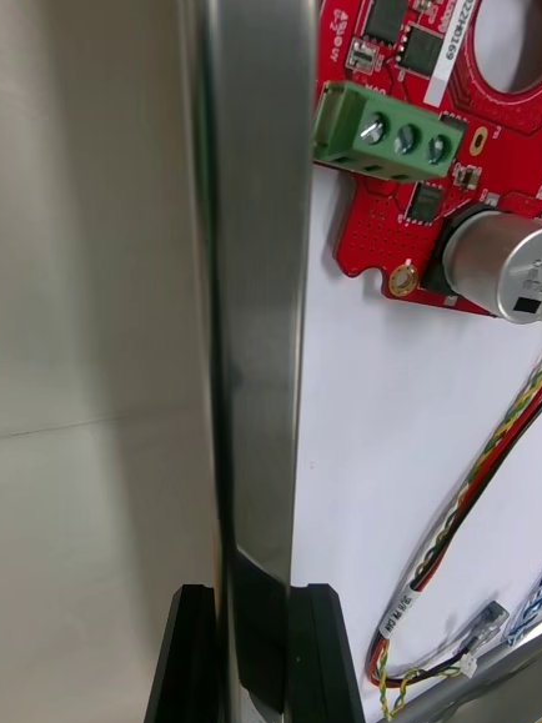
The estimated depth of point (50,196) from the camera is 9 centimetres.
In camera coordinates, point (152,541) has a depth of 14 centimetres.
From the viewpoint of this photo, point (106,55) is 8 centimetres away.
